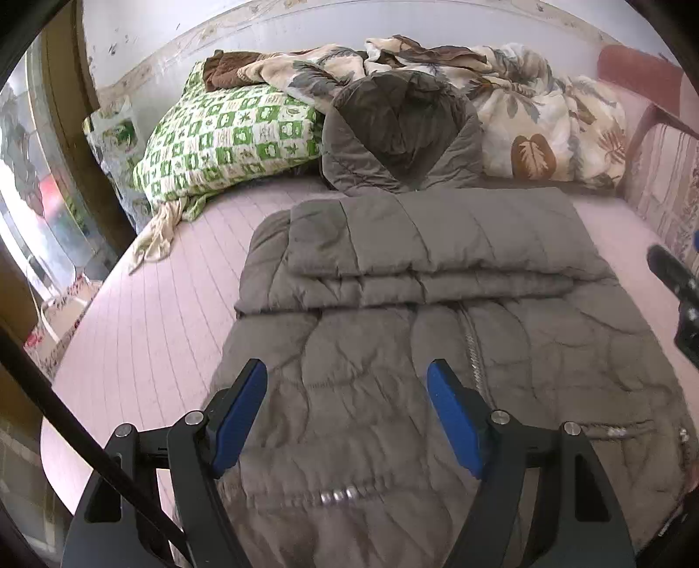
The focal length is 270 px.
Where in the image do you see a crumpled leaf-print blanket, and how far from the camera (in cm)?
[533,126], 39.9 cm

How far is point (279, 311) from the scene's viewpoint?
0.271 m

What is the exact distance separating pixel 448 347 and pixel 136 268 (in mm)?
610

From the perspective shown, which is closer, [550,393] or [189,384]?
[550,393]

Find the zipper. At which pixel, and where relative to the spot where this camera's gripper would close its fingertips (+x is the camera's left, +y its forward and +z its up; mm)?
(474, 349), offset (-118, 95, -19)

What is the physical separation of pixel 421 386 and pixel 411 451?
0.059 meters

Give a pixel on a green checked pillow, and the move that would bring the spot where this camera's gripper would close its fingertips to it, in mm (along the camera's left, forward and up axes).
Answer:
(227, 140), offset (236, 298, 334)

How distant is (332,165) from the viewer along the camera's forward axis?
1.328 ft

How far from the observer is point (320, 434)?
7.48 inches

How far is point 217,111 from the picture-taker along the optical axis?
422 millimetres

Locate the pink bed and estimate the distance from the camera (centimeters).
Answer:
(144, 306), 36.7 centimeters

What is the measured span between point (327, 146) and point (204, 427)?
16.56 inches

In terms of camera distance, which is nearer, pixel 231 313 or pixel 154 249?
pixel 231 313

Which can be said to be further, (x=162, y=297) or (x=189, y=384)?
(x=162, y=297)

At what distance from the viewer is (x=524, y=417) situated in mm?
165

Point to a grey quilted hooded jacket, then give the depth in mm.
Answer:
(392, 349), 233 mm

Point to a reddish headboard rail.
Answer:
(647,87)

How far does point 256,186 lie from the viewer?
56.8 centimetres

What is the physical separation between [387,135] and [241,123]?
0.912ft

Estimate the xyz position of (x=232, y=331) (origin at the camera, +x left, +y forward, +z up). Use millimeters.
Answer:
(124, 269, -43)

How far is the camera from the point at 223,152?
17.49 inches

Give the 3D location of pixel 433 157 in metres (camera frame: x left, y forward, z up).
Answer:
(-0.153, 0.420, 0.239)

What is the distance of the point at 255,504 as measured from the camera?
146 millimetres
